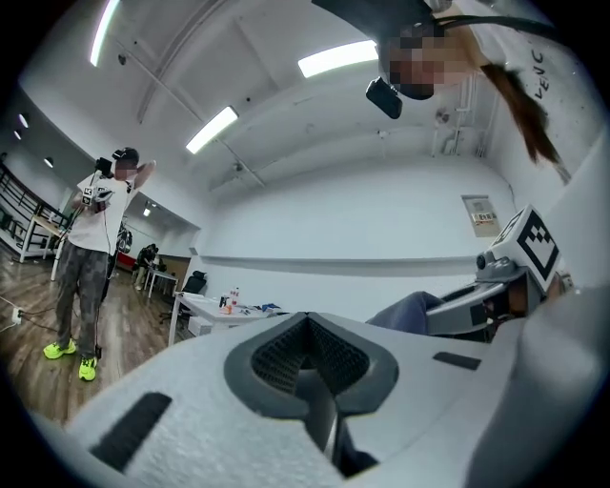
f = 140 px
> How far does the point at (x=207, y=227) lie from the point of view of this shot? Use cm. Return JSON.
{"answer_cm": 329.4}
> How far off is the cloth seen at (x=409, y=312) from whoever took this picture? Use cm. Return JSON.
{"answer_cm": 12.0}
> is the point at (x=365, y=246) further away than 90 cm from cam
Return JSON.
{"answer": true}
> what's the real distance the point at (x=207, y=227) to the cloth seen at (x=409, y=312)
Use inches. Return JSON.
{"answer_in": 163.4}
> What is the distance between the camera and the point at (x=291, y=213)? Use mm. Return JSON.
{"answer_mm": 2244}
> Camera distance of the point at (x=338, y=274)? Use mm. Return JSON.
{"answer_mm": 1668}
